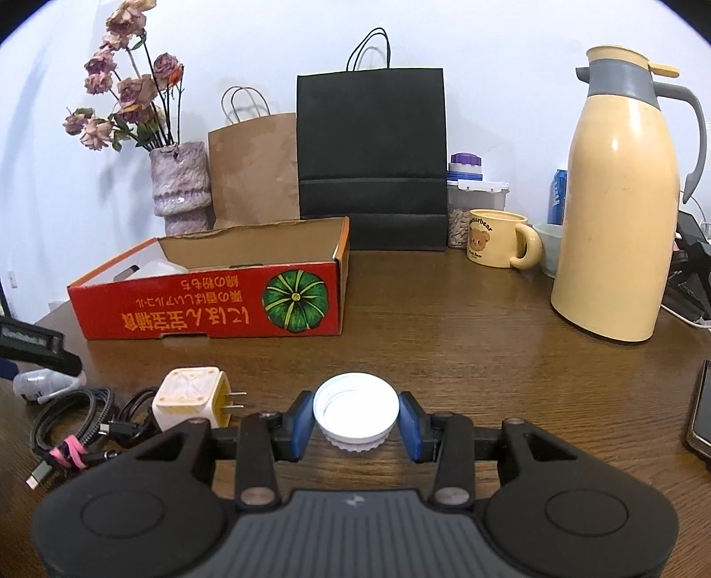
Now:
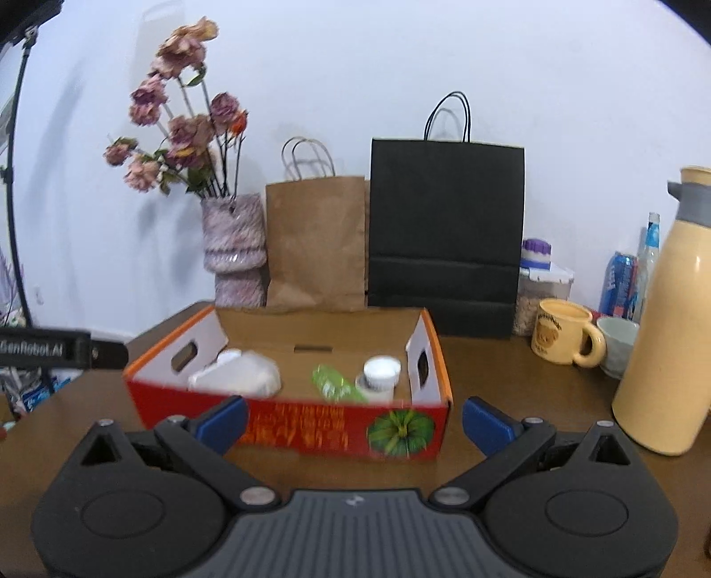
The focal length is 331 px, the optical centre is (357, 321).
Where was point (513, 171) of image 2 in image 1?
[433, 88]
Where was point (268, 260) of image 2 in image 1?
[212, 200]
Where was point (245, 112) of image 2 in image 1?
[181, 65]
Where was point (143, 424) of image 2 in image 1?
[83, 335]
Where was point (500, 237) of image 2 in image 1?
[423, 150]
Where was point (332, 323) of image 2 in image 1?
[261, 239]
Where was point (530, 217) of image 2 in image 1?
[461, 135]
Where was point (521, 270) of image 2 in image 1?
[449, 181]
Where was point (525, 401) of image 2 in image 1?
[449, 292]
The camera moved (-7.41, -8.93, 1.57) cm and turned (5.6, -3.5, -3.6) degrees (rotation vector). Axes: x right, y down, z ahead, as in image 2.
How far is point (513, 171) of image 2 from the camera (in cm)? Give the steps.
Same point in image 1: (433, 88)
Lens distortion: too large to triangulate
Depth by eye ≈ 44.1 cm
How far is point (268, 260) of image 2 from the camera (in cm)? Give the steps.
Same point in image 1: (212, 200)
Lens distortion: too large to triangulate
Depth by eye ≈ 66.3 cm
